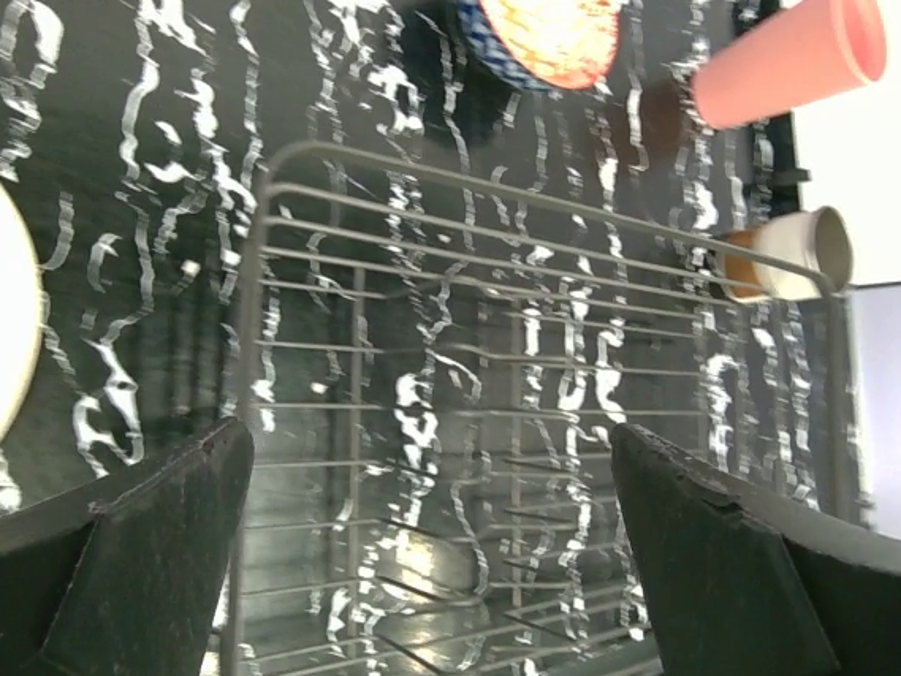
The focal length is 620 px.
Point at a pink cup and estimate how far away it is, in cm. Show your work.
Position in the image: (822, 48)
Opposite edges: (769, 20), (810, 102)
Apparent span = √((810 - 769)² + (102 - 20)²) = 92 px
Physical span ≈ 7.3 cm
Distance = focal length · physical span / apparent span = 620 · 7.3 / 92 = 49.2 cm
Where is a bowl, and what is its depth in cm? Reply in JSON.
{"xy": [540, 24], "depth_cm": 37.9}
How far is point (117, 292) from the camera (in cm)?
28.8
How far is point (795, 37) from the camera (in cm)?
46.2
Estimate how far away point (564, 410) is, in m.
0.44
